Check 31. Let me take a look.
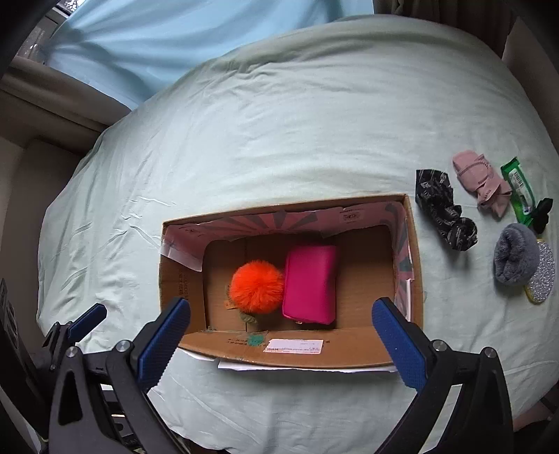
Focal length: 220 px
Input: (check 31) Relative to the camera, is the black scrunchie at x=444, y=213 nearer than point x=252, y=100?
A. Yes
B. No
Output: A.
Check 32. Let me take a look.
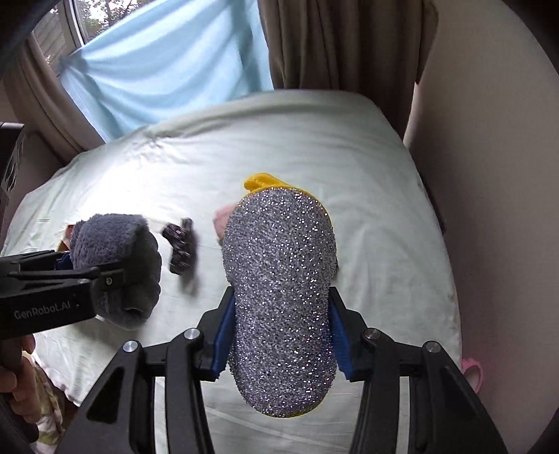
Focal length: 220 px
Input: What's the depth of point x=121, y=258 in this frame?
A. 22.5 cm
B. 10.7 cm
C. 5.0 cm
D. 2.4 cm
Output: B.
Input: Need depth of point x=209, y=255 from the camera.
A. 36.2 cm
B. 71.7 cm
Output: A.
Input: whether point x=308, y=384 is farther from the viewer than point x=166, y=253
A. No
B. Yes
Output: A.
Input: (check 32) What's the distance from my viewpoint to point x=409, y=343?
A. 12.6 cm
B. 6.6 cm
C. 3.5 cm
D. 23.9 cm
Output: D.
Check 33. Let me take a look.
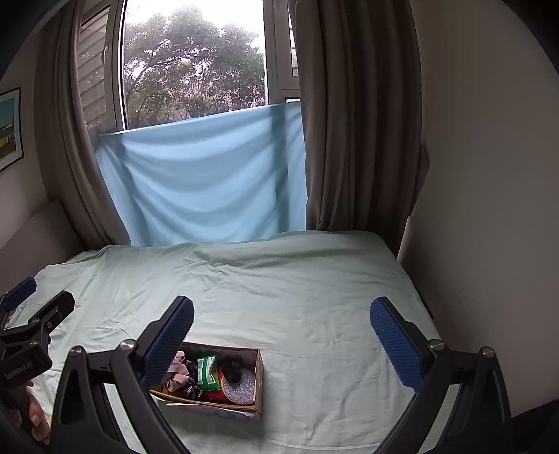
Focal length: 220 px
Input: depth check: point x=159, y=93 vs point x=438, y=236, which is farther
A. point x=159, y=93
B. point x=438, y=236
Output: A.
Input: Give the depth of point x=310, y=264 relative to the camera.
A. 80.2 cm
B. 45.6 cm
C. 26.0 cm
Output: A.
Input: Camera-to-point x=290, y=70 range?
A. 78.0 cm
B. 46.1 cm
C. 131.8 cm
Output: A.
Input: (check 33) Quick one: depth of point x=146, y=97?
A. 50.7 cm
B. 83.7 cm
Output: B.
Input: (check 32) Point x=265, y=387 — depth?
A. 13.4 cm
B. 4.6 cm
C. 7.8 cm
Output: C.
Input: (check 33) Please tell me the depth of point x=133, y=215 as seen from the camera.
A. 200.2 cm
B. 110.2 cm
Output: B.
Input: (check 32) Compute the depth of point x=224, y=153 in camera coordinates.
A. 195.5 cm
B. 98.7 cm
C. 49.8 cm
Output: C.
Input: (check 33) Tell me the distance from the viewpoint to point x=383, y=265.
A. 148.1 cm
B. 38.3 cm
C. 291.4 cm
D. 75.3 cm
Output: D.
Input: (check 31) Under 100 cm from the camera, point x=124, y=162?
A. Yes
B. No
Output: A.
